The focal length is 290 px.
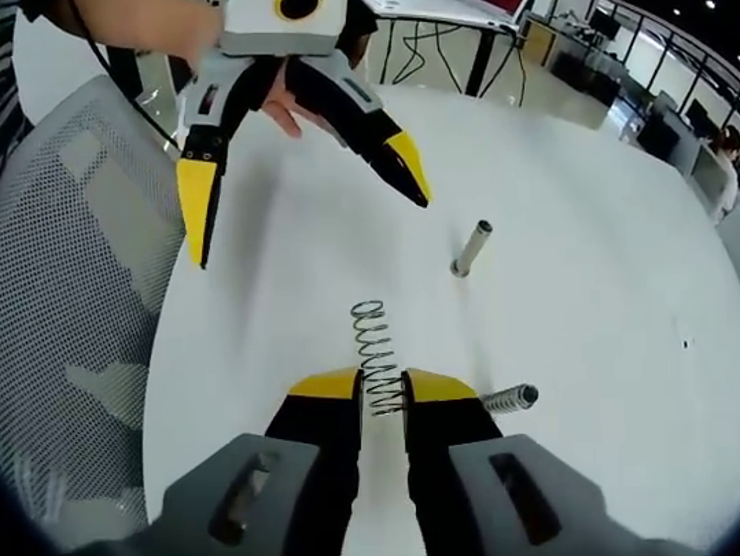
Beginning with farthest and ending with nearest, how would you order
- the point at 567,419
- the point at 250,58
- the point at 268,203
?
the point at 268,203, the point at 567,419, the point at 250,58

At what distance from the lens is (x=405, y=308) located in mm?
220

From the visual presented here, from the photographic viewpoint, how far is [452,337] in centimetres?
21.0

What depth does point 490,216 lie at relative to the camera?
11.25 inches

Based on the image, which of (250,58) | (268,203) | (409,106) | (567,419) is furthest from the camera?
(409,106)

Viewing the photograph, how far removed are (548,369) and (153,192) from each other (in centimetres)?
38.4

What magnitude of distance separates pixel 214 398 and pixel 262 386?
1.45 inches

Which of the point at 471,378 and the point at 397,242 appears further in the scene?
the point at 397,242

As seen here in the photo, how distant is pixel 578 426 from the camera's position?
0.172m

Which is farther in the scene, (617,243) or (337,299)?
(617,243)

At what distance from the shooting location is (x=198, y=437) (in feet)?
0.489

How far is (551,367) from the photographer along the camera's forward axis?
0.658ft

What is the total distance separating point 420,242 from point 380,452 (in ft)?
0.576

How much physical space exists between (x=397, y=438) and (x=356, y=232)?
17.1 cm

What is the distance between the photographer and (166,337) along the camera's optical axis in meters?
0.182

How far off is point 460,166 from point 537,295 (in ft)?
0.604

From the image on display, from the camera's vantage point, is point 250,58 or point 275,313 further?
point 275,313

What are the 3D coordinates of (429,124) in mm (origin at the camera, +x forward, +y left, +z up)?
(378, -87, 224)

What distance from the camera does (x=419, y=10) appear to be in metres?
0.310

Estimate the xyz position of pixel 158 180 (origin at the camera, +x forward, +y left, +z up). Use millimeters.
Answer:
(214, 205, 89)

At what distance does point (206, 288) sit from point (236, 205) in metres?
0.094

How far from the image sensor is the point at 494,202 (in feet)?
0.980

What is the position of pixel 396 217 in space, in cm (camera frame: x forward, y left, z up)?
(26.8, -2.5, 5.7)
